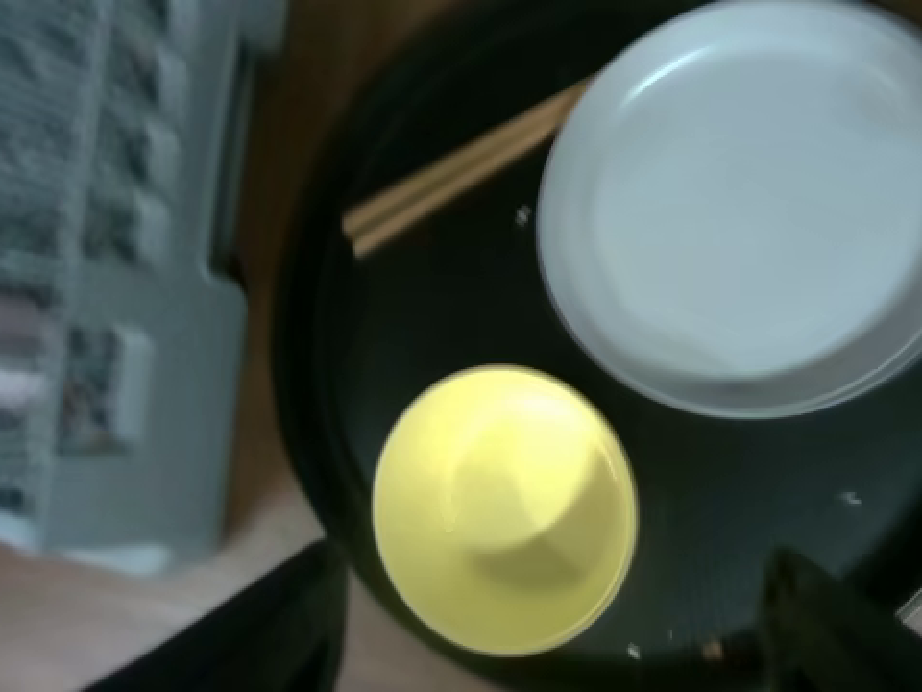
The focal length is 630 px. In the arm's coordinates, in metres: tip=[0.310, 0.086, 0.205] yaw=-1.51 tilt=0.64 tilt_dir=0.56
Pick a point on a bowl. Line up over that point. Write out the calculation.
Bowl: pixel (504, 510)
Spot straight below the gripper: (699, 473)
Offset right in the picture ≈ -0.092 m
Offset up in the picture ≈ -0.020 m
Picture right, in the arm's axes = (cos(yaw), sin(yaw)) = (cos(-1.51), sin(-1.51)) = (0.061, -0.998)
Picture up, in the arm's axes = (-sin(yaw), cos(yaw)) = (0.998, 0.061)
Move = offset right * picture right + offset up * picture up = -0.092 * (0.061, -0.998) + (-0.020) * (0.998, 0.061) = (-0.026, 0.091) m
Goal = tip + move = (0.310, 0.086) + (-0.026, 0.091) = (0.284, 0.177) m
Distance to move = sqrt((-0.026)^2 + 0.091^2) = 0.095 m
Already lined up (within 0.02 m)? 0.095 >= 0.02, so no
